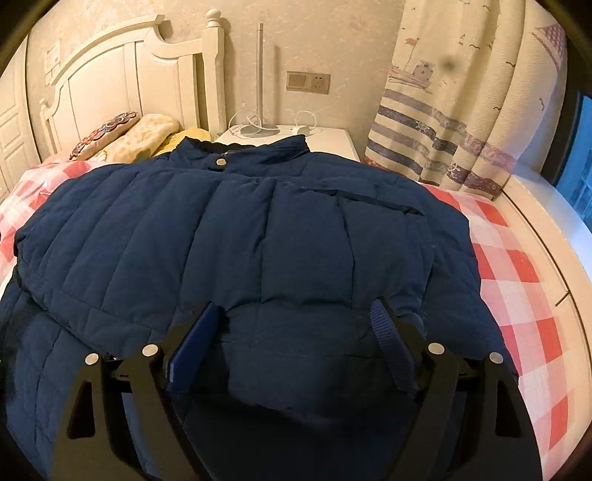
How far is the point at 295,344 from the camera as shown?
0.099 metres

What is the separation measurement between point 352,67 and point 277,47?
299 mm

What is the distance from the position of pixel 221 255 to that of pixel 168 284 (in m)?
0.036

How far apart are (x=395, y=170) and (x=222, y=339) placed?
67.5 centimetres

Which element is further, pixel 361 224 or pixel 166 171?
pixel 166 171

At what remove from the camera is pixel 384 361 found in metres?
0.094

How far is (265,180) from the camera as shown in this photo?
0.558 feet

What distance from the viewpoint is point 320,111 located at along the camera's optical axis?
0.825 meters

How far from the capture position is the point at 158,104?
0.743 metres

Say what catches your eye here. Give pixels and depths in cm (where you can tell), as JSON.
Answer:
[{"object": "striped nautical curtain", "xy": [463, 104], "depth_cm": 32.6}, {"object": "white nightstand", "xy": [326, 143], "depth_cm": 73.3}, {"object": "slim lamp", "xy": [260, 74], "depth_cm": 70.3}, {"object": "red-and-white checked plastic sheet", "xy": [518, 281]}, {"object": "headboard", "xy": [122, 70]}, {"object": "cream pillow", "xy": [143, 137], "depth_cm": 64.3}]

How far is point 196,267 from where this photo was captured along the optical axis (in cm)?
12.1

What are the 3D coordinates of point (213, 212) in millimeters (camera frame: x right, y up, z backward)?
(-58, 20, -148)

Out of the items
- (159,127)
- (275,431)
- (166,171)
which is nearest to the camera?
(275,431)

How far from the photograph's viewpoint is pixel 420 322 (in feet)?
0.344

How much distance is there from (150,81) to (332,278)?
1.131m

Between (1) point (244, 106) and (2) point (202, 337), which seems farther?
(1) point (244, 106)

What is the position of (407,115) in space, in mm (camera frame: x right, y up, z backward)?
(309, 362, -524)

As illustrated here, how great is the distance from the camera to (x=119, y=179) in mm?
178
